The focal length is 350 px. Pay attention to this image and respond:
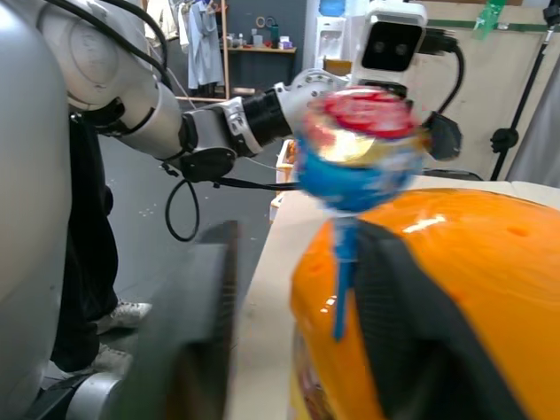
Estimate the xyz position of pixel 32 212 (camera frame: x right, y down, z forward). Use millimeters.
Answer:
(-161, 1, 221)

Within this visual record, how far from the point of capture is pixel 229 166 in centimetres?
38.9

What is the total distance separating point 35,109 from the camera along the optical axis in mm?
220

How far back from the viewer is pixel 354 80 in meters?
0.296

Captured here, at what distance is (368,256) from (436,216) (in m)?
0.060

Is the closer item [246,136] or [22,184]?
[22,184]

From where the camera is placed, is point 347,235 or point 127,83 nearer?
point 347,235

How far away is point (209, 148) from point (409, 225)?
284 millimetres

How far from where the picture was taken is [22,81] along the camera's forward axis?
0.213 m

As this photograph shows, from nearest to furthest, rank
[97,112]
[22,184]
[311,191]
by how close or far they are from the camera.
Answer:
[311,191]
[22,184]
[97,112]

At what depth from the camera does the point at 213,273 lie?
73 mm

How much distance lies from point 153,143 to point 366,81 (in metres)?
0.209

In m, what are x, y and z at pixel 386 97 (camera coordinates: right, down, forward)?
(0.030, -0.032, 0.099)

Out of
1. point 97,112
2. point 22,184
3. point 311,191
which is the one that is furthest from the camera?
point 97,112

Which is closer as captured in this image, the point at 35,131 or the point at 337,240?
the point at 337,240

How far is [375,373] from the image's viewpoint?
3.13 inches

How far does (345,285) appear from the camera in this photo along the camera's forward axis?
0.092 meters

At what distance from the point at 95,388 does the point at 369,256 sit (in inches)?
13.08

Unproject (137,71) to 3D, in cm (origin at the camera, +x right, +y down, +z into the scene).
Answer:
(-12.0, -11.7, 28.9)

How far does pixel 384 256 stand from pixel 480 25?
45.50 inches

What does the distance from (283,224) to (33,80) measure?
1.121 ft

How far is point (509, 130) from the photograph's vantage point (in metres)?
0.996

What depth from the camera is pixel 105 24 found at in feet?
0.819
